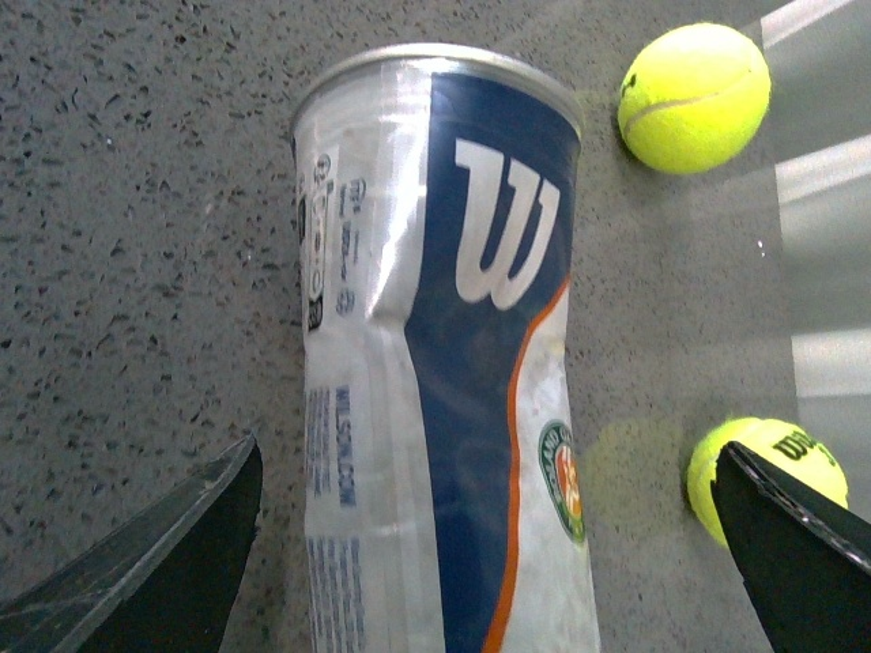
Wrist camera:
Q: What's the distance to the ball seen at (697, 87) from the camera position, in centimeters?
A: Depth: 21.7 cm.
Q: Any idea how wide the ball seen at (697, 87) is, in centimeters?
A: Roughly 6.3 cm.
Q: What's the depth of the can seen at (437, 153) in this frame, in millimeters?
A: It's 97 mm away.
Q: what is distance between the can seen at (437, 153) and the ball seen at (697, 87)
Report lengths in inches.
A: They're about 6.8 in apart.
